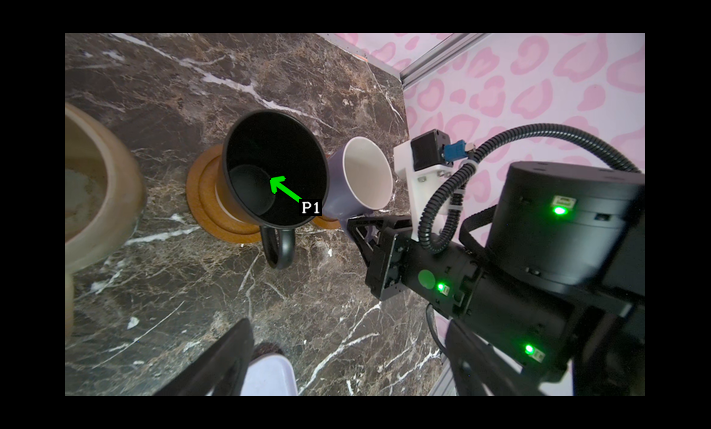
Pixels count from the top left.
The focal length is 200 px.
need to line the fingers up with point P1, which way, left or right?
left
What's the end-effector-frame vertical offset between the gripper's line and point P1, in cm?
up 0.9
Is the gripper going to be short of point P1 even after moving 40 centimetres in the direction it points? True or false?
False
